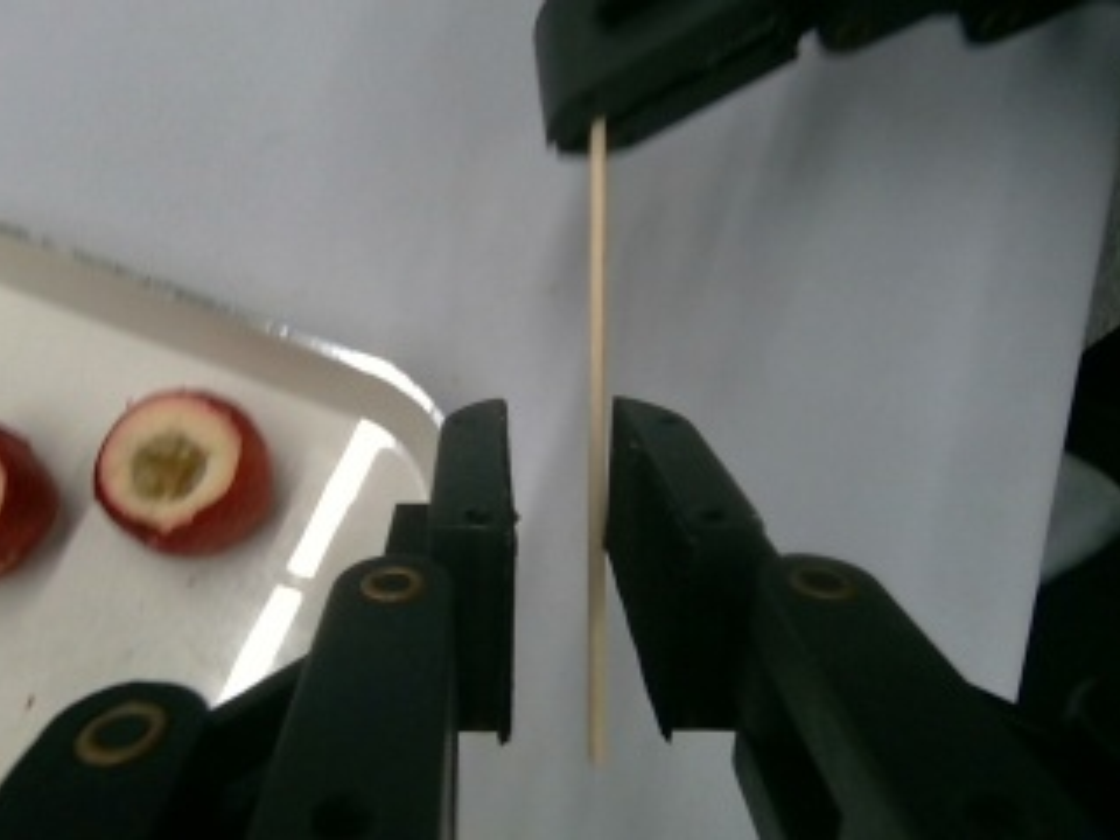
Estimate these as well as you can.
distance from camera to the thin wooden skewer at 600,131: 4.9 in
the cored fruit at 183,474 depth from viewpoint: 5.3 in
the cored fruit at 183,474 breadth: 1.2 in
